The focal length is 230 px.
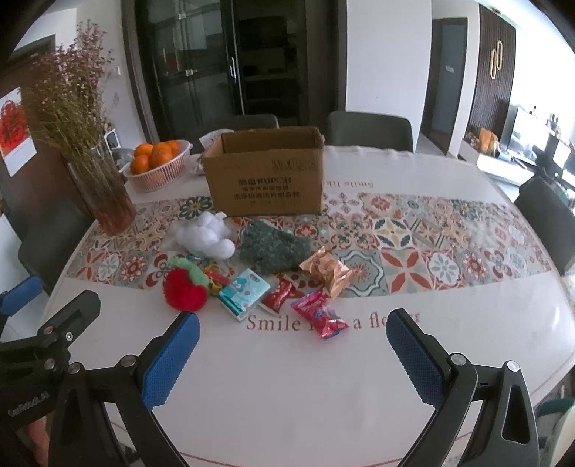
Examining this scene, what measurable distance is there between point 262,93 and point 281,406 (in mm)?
1920

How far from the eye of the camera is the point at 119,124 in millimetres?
1388

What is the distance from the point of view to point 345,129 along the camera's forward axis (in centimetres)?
77.8

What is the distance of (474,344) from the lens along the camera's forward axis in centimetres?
25.1

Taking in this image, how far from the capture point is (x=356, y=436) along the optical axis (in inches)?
7.65

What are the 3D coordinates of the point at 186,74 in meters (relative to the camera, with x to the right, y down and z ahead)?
(-0.763, -1.205, 1.286)

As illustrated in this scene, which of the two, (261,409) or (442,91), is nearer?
(261,409)

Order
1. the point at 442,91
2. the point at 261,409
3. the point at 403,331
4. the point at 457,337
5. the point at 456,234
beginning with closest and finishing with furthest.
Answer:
the point at 403,331 < the point at 261,409 < the point at 457,337 < the point at 456,234 < the point at 442,91

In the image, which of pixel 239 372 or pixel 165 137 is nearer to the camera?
pixel 239 372

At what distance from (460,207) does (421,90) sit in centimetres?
126.4

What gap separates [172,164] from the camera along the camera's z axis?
0.626m

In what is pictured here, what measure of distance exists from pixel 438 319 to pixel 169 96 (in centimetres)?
203.8

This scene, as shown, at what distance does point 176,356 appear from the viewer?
80 millimetres

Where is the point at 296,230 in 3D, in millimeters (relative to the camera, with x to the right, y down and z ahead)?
(18, -5, 463)

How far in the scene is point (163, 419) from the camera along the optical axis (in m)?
0.209

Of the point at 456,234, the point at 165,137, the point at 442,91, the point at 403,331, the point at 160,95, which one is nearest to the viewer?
the point at 403,331

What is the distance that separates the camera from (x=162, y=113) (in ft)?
4.855

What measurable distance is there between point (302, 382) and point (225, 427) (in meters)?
0.127

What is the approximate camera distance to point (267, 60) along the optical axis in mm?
1376

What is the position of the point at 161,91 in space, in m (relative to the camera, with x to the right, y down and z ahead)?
(-1.001, -1.148, 1.352)

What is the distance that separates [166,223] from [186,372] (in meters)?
0.368

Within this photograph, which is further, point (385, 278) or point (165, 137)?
point (165, 137)

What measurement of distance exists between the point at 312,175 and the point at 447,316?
35.7 centimetres
